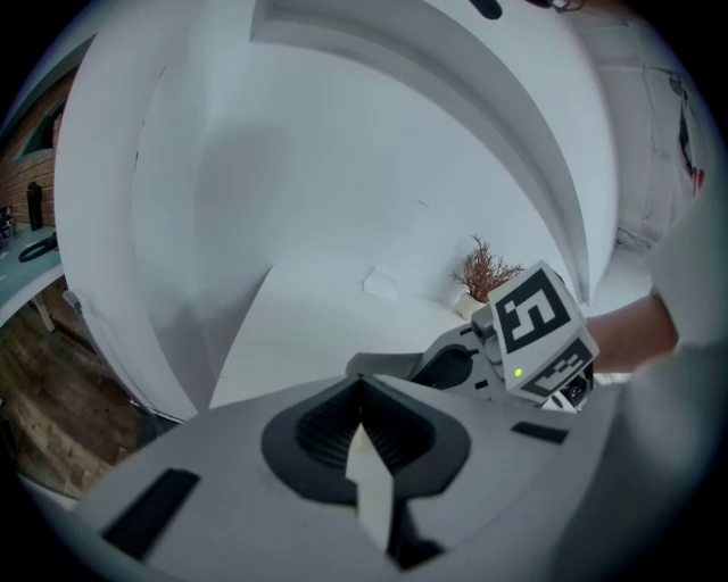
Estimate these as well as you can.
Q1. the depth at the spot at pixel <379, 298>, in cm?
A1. Roughly 46.4 cm

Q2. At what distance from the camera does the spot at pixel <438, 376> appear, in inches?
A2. Roughly 7.2 in

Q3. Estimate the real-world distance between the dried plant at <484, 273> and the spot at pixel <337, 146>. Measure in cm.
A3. Roughly 57.2 cm

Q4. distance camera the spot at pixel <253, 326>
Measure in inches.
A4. Roughly 8.8 in

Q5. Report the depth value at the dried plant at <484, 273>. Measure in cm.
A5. Roughly 50.9 cm

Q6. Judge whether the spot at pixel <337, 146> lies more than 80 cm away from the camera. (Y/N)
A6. N

